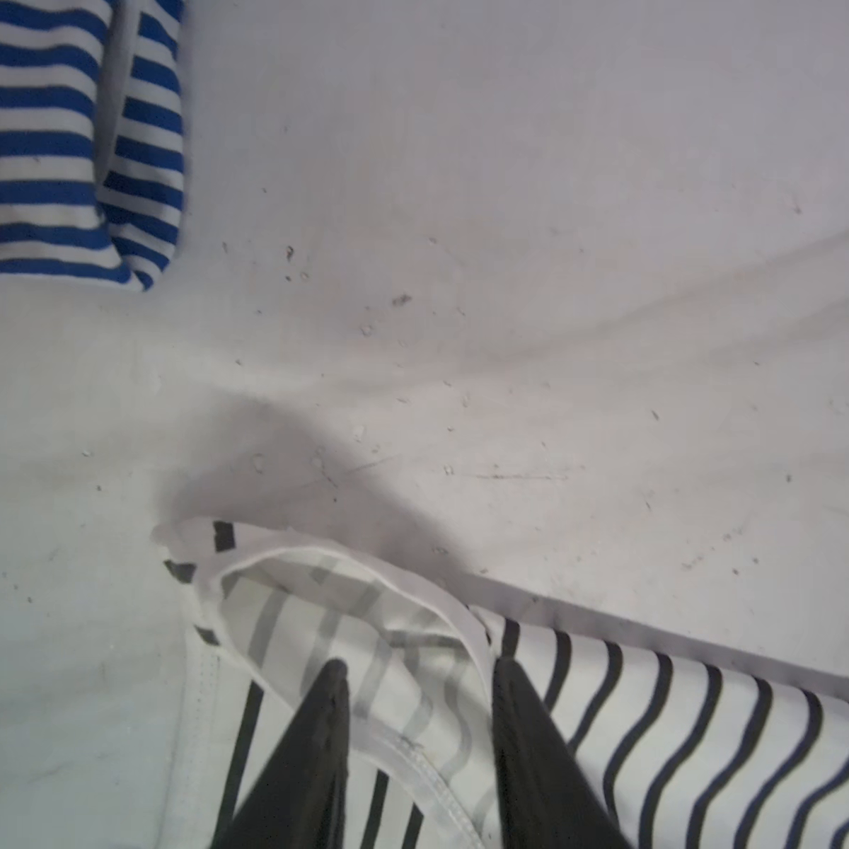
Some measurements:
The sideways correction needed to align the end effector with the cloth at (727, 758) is 4.2 in right.
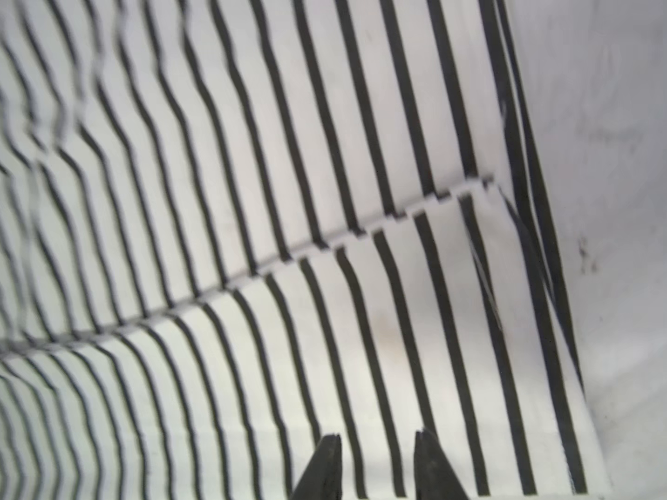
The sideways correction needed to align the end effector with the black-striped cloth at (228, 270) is 2.8 in left.
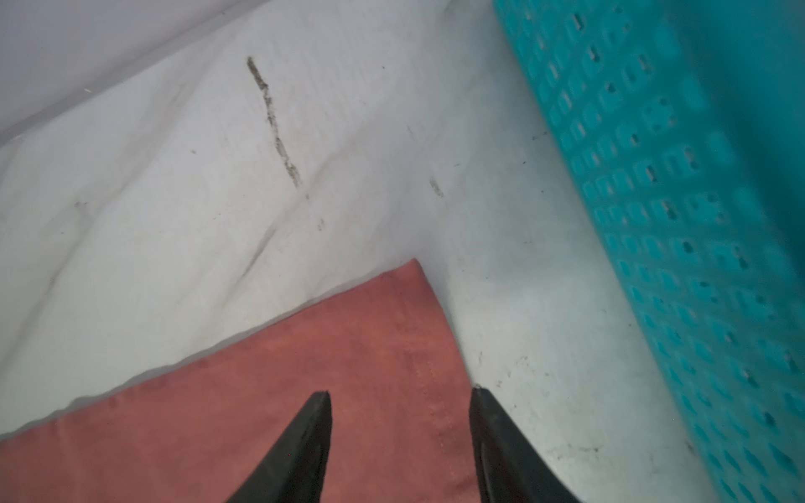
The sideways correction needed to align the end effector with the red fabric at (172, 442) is 4.5 in left.
